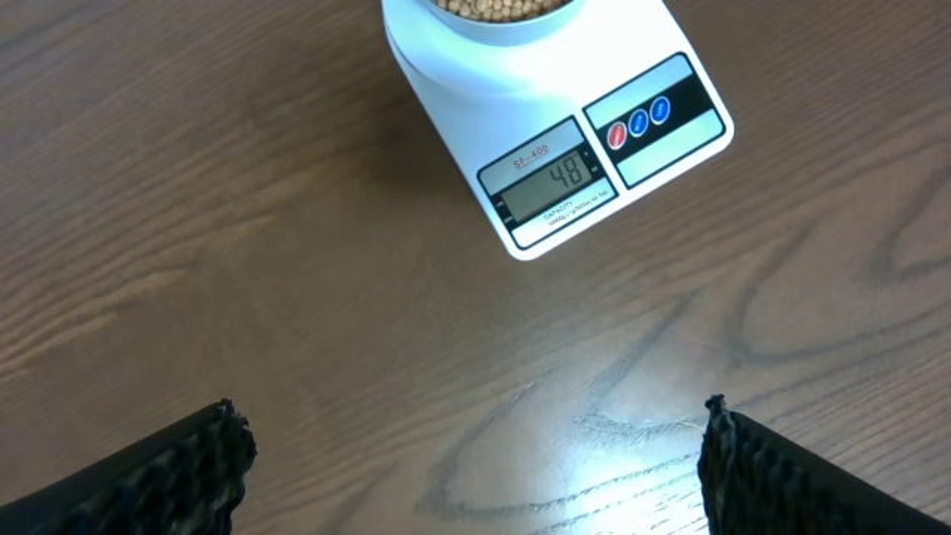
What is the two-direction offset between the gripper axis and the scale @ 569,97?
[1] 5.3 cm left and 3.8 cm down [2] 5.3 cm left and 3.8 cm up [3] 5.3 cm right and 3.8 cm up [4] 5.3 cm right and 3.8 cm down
3
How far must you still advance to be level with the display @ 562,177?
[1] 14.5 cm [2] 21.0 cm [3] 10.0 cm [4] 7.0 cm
2
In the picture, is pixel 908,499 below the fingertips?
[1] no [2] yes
2
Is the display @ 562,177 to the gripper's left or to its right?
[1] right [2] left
1
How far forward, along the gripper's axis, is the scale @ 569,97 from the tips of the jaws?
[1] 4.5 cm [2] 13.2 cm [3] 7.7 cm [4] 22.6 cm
4
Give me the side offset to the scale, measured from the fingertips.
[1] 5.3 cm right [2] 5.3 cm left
1
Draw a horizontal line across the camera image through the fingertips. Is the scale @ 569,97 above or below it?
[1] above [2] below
1
